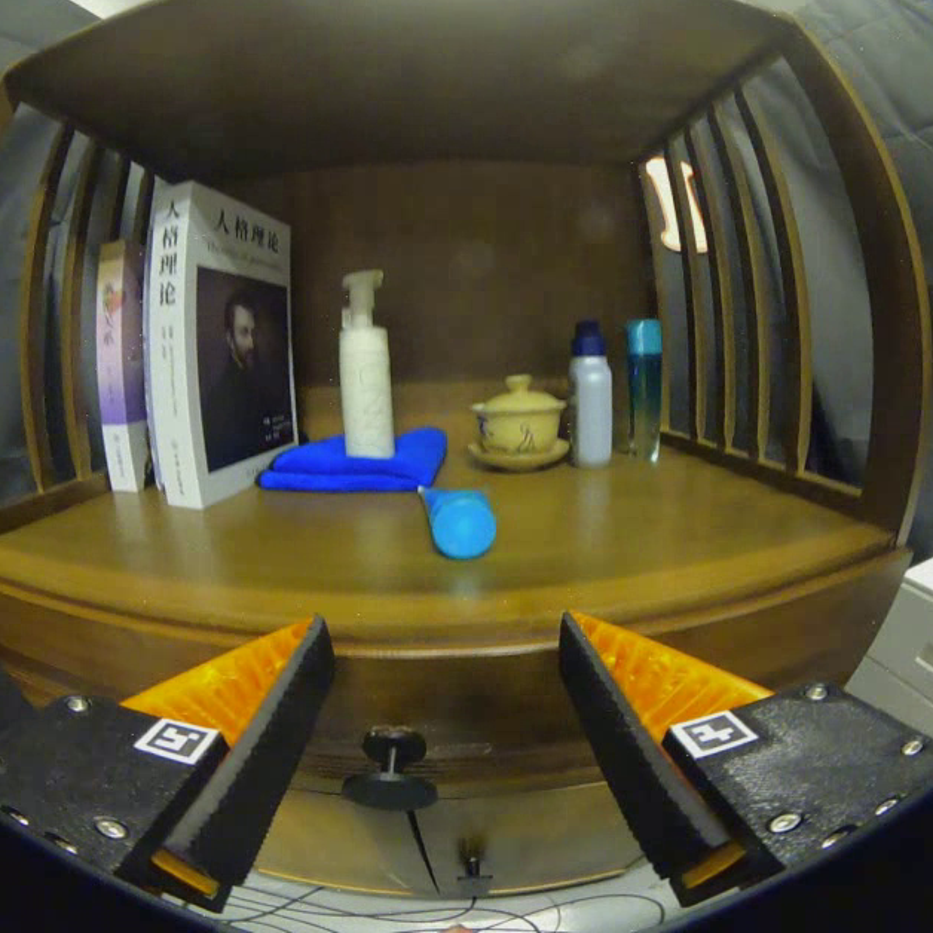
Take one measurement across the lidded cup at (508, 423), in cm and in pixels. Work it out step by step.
True size ≈ 6.9 cm
Opposite edges: (477, 423), (560, 423)
Size in the image = 560 − 477 = 83 px
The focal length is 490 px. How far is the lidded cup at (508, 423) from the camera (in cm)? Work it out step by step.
Distance from the camera = focal length × true size ÷ size in the image = 490 × 6.9 ÷ 83 = 40.7 cm
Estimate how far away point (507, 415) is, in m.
0.39
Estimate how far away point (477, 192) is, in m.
0.48
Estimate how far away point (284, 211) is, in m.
0.48
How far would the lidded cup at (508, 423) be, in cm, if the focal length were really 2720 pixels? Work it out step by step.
Distance from the camera = focal length × true size ÷ size in the image = 2720 × 6.9 ÷ 83 = 226.1 cm
